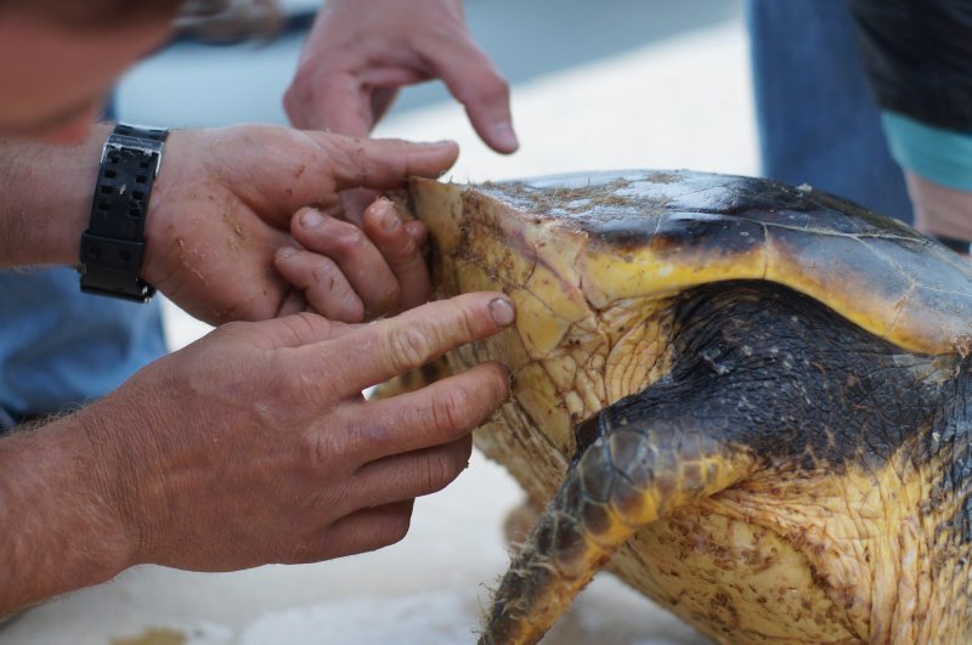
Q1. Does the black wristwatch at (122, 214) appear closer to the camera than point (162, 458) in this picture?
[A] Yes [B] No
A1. B

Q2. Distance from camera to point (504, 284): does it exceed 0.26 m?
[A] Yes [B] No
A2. A

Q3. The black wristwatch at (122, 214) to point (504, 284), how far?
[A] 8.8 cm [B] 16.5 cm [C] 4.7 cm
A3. B

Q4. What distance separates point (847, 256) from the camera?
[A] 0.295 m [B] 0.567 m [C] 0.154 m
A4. B

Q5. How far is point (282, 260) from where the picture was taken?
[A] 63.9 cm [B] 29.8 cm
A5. A

